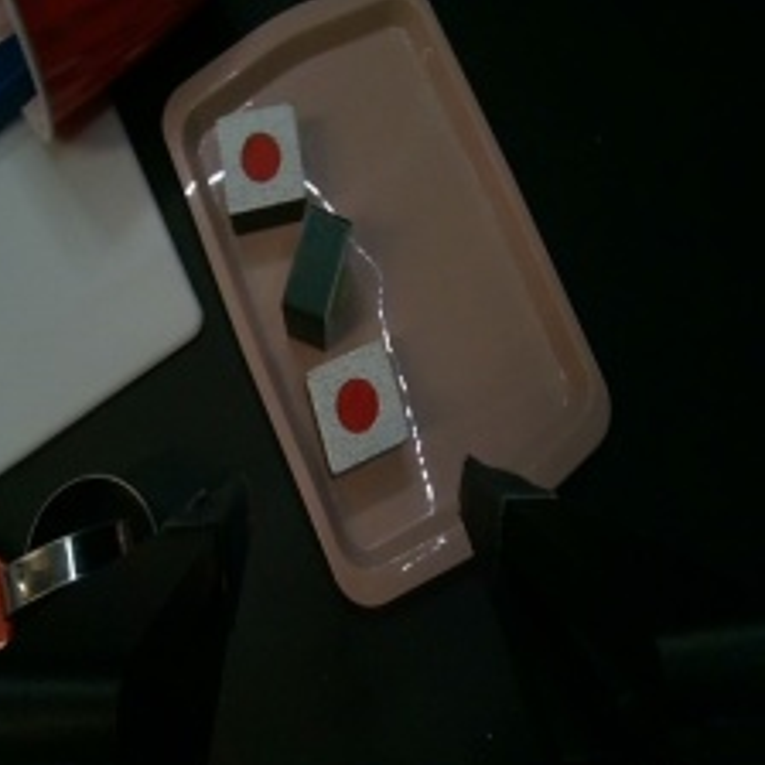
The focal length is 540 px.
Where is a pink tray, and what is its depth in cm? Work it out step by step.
Location: (449, 264)
Edges: (244, 347), (531, 220)
Size in pixels = sqrt((531 - 244)**2 + (347 - 220)**2) = 314 px
True size ~ 15.1 cm
Depth = focal length * true size / size in pixels = 540 * 15.1 / 314 = 26.0 cm
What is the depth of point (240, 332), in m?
0.253
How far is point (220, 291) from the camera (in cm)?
26.1
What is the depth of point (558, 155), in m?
0.280
